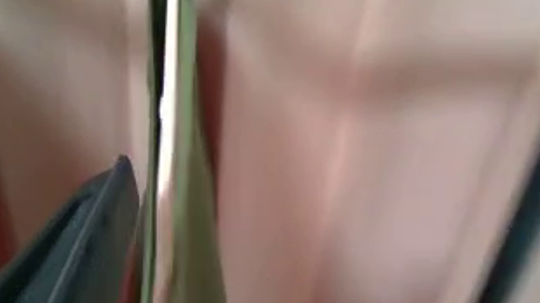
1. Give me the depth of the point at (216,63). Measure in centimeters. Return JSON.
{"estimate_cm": 47.3}
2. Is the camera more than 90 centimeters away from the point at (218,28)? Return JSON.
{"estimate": false}
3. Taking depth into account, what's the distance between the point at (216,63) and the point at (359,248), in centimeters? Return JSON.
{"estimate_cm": 23.2}
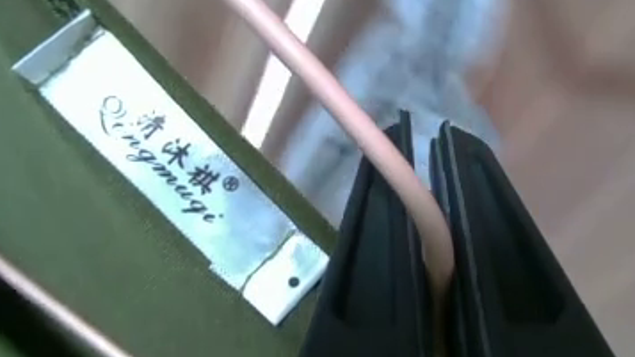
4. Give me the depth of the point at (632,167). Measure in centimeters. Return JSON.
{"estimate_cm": 57.3}
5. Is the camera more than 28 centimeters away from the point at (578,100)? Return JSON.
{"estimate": true}
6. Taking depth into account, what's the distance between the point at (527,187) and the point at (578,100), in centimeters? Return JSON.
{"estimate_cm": 13.0}
